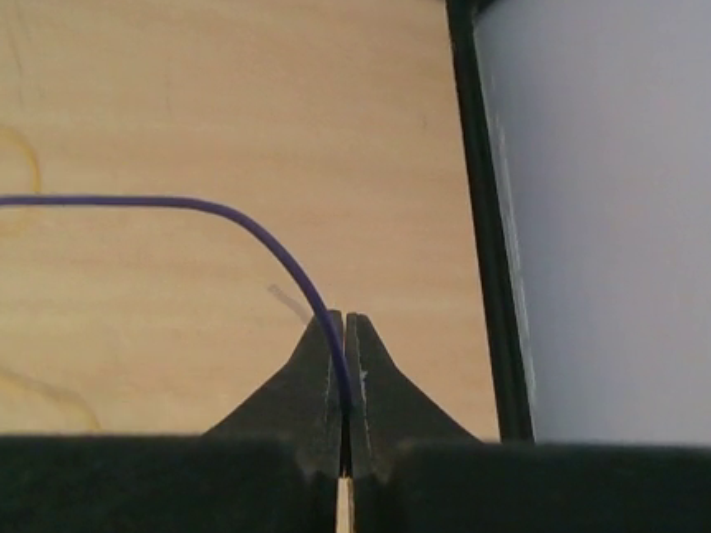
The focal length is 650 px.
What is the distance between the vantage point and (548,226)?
609 mm

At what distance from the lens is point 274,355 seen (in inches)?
18.92

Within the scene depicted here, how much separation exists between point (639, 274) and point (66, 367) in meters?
0.428

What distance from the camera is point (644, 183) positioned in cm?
51.1

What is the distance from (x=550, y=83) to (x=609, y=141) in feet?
0.325

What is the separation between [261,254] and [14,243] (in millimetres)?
168

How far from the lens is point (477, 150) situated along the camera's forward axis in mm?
634

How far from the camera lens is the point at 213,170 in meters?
0.495

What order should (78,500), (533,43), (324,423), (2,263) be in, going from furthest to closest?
(533,43), (2,263), (324,423), (78,500)

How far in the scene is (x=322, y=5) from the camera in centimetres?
57.5

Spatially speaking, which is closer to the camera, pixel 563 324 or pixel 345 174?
pixel 345 174

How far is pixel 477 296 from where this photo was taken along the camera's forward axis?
0.570 meters

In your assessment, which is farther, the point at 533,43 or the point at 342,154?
the point at 533,43

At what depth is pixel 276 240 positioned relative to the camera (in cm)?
49.8

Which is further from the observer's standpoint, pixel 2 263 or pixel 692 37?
pixel 692 37

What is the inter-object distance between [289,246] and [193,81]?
0.492 ft

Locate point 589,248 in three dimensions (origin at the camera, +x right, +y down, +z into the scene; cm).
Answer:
(20.4, -1.6, 56.2)

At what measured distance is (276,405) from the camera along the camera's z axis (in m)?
0.090

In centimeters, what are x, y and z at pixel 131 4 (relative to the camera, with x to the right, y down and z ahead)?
(-17.5, -20.4, 49.8)

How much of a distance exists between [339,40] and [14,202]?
0.991ft

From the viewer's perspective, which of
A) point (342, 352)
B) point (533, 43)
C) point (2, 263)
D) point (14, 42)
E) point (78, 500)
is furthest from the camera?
point (533, 43)

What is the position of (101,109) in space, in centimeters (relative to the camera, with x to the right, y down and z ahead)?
(-18.5, -11.4, 47.0)

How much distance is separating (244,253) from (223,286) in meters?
0.031
